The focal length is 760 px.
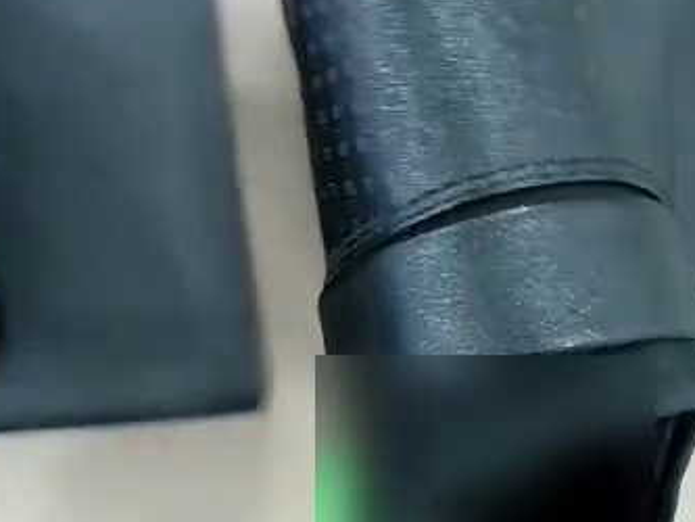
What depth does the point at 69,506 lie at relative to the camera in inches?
14.72

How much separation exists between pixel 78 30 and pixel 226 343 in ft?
0.491

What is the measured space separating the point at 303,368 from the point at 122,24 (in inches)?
7.64

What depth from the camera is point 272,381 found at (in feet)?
1.271

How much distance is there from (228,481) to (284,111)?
0.655 ft

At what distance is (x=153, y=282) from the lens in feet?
1.034

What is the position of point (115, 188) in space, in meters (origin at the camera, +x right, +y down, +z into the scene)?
(-0.098, -0.031, 0.309)

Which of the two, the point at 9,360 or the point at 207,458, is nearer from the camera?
the point at 9,360

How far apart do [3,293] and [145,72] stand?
0.115m

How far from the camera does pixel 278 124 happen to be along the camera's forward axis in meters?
0.403

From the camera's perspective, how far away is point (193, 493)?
37.8 centimetres

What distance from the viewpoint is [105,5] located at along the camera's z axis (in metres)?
0.298

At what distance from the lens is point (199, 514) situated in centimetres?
37.7

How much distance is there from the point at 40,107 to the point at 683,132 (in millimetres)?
291

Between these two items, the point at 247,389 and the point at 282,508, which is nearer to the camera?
the point at 247,389

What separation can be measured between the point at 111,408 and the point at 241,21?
0.730 ft

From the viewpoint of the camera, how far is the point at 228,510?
378mm

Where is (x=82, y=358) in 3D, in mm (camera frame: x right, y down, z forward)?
(-117, 42, 317)

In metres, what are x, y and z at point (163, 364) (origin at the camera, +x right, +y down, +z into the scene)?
(-0.080, 0.045, 0.320)

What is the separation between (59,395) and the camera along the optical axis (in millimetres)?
318
